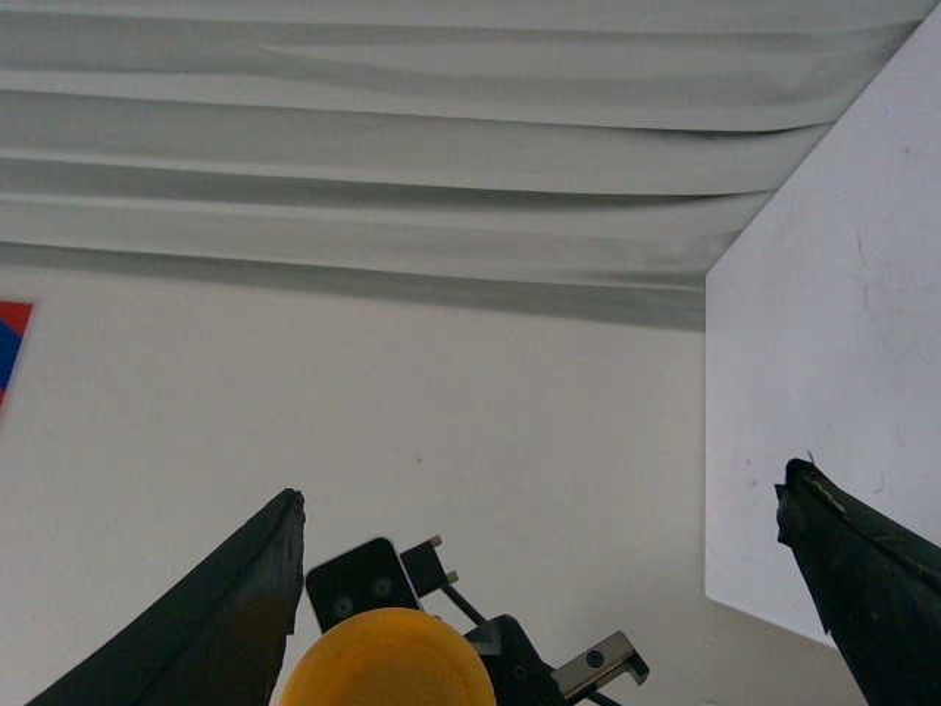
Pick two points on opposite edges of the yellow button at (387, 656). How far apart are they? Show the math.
True size ≈ 3.0 cm
Edge pixels: (305, 656), (478, 656)
Size in pixels = 478 - 305 = 173 px
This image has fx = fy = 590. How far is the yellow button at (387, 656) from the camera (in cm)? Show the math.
Depth = focal length · true size / size in pixels = 590 · 3.0 / 173 = 10.2 cm
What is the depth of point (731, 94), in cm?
51.5
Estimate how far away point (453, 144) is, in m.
0.584
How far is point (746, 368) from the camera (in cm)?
72.6
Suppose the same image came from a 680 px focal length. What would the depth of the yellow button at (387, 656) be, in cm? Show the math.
Depth = focal length · true size / size in pixels = 680 · 3.0 / 173 = 11.8 cm
